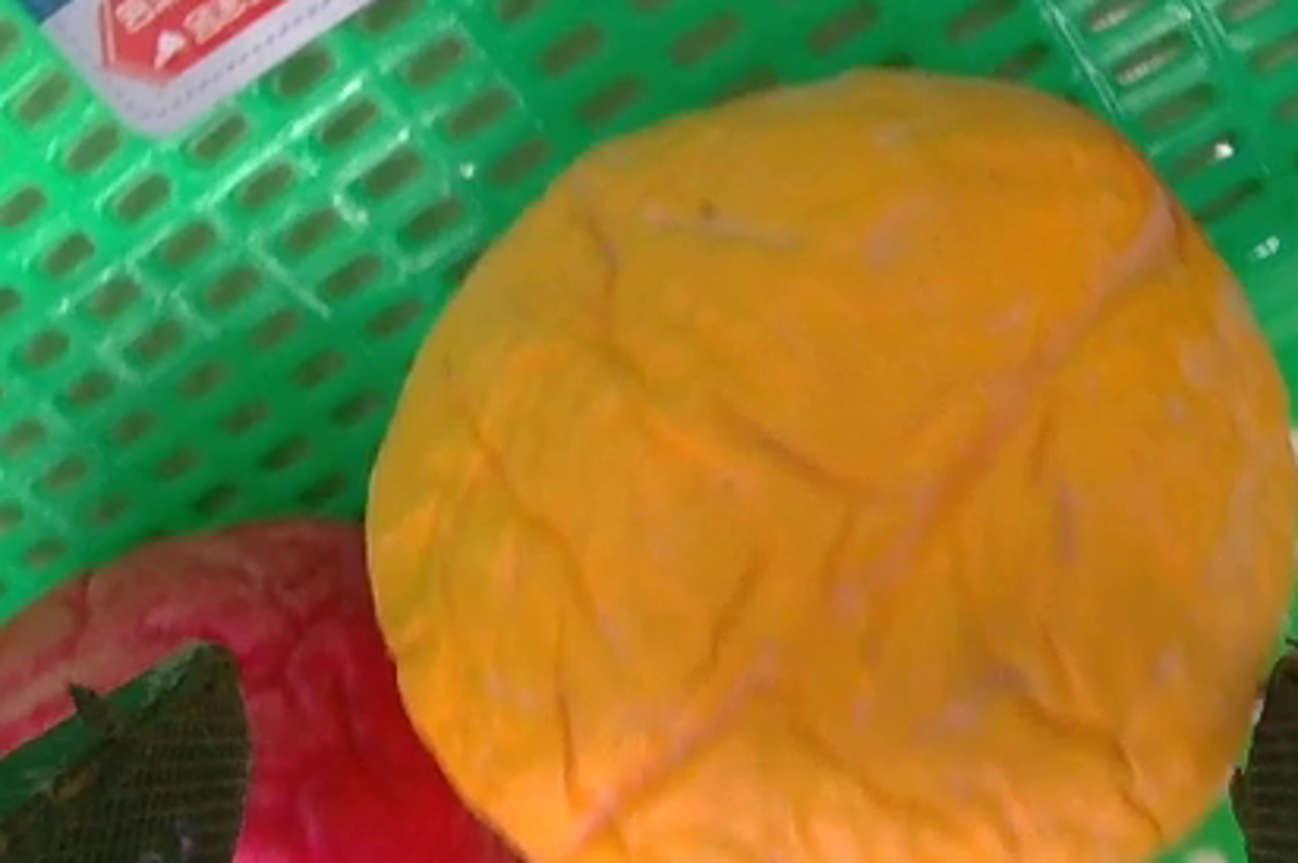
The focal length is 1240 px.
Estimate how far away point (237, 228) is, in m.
0.131
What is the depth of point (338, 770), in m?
0.112
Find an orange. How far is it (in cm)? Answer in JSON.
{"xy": [830, 530], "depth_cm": 7.9}
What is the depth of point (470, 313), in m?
0.097
